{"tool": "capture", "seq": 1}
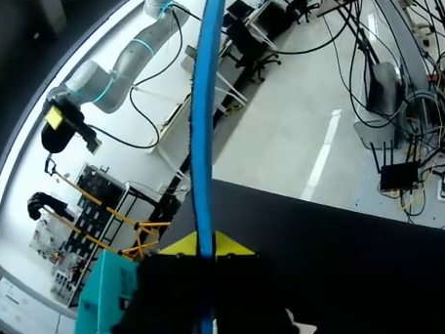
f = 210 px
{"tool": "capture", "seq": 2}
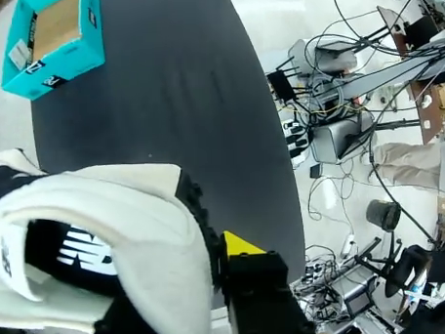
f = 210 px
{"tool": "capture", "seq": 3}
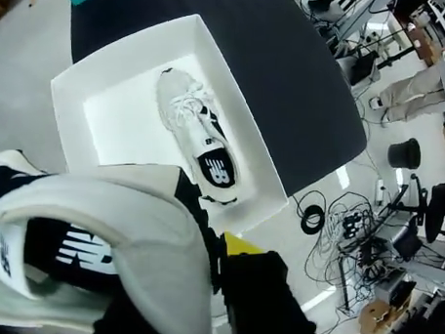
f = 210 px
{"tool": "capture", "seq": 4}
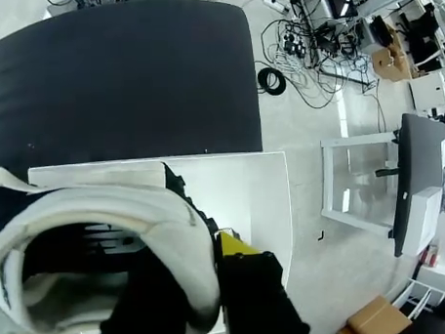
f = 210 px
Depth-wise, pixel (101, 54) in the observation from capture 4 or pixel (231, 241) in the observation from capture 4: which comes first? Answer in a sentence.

Pixel (231, 241) in the observation from capture 4 sits closer.

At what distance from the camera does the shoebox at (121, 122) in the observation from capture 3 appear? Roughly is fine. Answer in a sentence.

It's about 0.4m away.

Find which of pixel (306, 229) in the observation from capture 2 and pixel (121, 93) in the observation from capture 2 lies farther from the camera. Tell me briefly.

Pixel (306, 229) in the observation from capture 2, I'd say.

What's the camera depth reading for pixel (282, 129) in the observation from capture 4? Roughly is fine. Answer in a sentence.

That's 1.3m.

